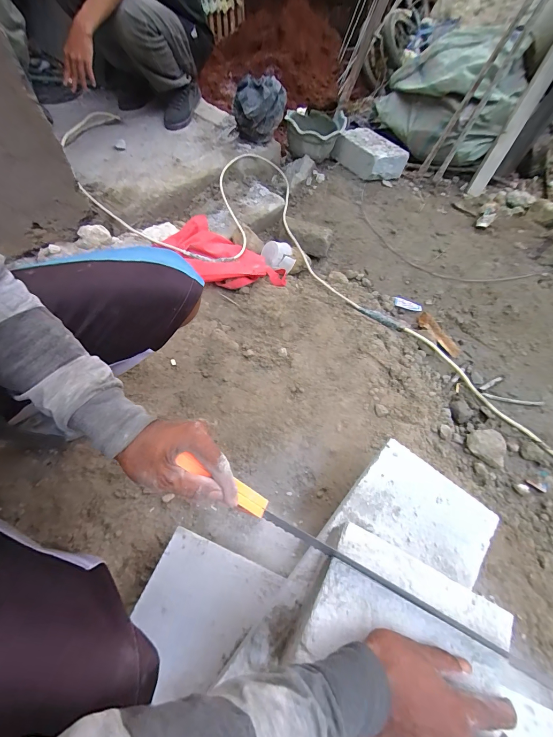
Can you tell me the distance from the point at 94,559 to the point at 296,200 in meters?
1.32

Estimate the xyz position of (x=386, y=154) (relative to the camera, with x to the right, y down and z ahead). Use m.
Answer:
(0.436, -0.847, 1.228)

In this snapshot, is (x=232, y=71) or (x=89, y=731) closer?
(x=89, y=731)

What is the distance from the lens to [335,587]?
0.35 meters

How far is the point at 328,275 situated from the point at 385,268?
0.694 feet

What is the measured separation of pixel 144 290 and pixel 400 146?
144.8 cm

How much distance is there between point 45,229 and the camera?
0.83 meters

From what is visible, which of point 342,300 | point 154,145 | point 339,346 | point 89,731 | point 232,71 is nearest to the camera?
point 89,731

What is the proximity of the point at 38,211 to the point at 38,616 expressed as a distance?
3.007 feet

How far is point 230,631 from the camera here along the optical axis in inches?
17.92

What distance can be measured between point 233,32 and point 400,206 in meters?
1.71

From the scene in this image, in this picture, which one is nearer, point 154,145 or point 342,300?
point 342,300

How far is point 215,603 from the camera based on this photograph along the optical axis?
1.565ft

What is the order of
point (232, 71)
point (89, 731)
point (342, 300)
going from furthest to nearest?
1. point (232, 71)
2. point (342, 300)
3. point (89, 731)

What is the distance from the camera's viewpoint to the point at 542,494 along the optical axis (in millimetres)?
729

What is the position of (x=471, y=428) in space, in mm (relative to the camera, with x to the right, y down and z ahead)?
(504, 155, 800)

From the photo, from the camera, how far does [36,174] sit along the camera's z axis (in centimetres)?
75.3

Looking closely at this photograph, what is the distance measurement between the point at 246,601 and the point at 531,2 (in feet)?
6.14

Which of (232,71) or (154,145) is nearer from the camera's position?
(154,145)

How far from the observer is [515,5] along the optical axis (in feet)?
4.70

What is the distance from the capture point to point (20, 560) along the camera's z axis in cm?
30.1

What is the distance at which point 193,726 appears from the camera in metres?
0.20

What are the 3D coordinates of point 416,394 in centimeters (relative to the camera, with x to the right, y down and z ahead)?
(36.7, 6.9, 81.3)
